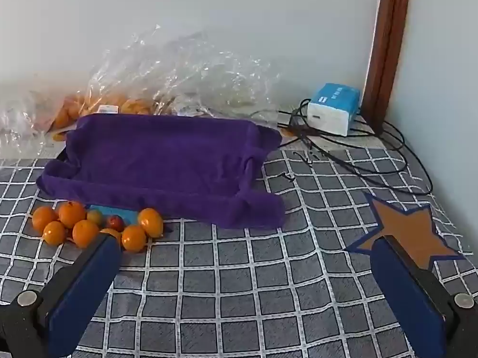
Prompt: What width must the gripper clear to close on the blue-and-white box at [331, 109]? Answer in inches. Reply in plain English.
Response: Side to side, the width of the blue-and-white box at [331, 109] is about 3.6 in.

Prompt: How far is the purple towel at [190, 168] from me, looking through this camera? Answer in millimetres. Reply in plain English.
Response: The purple towel at [190, 168] is at a depth of 477 mm.

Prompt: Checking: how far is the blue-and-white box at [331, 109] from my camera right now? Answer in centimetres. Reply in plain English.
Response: The blue-and-white box at [331, 109] lies at roughly 56.4 cm from the camera.

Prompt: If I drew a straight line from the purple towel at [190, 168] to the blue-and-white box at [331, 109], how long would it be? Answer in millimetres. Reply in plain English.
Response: The straight-line distance between the purple towel at [190, 168] and the blue-and-white box at [331, 109] is 295 mm.

